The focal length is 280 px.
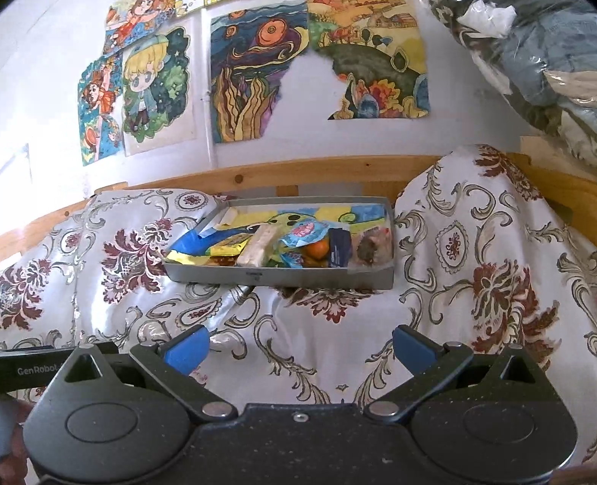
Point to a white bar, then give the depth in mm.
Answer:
(258, 244), 433 mm

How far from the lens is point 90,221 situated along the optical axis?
0.465 m

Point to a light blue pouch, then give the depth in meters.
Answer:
(307,231), 0.421 meters

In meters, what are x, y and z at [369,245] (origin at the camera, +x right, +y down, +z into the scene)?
(0.097, 0.003, 0.380)

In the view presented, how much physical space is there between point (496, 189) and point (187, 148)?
70.1cm

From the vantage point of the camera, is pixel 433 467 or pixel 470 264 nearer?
pixel 433 467

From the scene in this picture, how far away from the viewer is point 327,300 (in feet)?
1.087

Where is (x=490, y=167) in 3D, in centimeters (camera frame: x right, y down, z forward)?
(29.0, -11.8, 34.8)

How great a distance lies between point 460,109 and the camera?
53.7 cm

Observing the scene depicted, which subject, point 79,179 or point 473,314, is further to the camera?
point 79,179

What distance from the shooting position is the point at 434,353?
0.086 m

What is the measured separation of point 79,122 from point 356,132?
0.936 meters

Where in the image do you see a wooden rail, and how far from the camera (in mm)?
(317, 174), 591 mm

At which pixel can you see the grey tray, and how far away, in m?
[283, 278], 0.374 m

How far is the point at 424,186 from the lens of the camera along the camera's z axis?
1.473 feet

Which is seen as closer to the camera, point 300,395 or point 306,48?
point 300,395

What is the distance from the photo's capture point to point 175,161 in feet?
2.318

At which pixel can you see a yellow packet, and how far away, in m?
[228,246], 0.426 m

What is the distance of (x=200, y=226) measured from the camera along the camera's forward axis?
1.732ft

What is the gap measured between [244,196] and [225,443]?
619mm

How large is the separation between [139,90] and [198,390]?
0.885 meters

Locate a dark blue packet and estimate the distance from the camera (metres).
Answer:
(340, 248), 0.426 metres

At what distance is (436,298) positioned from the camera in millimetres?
311
